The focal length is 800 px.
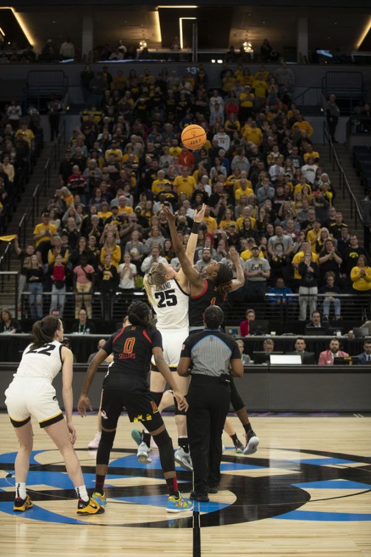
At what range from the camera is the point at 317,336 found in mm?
15398

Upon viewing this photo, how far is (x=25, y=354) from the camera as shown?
22.8ft

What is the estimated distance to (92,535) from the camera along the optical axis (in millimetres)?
6285

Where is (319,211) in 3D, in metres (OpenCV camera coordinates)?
(3.36, -1.67, 19.92)

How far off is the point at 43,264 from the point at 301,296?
6032mm

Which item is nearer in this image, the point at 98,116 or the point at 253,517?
the point at 253,517

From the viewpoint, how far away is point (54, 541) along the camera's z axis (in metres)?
6.11

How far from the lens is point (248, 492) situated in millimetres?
7703

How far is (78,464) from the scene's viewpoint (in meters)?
6.68

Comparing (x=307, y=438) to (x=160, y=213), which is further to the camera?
(x=160, y=213)

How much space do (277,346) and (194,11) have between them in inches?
768

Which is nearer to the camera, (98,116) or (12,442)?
(12,442)

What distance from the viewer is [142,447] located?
840 cm

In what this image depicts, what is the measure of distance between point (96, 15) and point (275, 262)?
17747 mm

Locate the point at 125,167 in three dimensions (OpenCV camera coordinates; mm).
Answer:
(-1623, -3004, 21516)

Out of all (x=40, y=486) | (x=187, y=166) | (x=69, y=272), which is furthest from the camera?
(x=187, y=166)

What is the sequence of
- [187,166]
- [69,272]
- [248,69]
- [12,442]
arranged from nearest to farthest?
1. [12,442]
2. [69,272]
3. [187,166]
4. [248,69]

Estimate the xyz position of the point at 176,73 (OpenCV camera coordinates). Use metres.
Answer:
(-0.31, -6.84, 26.53)

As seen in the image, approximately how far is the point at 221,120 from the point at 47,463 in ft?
54.4

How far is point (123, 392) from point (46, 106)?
75.3 feet

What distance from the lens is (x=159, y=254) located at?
1697 cm

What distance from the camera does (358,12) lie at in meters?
30.7

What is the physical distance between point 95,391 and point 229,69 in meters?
16.2
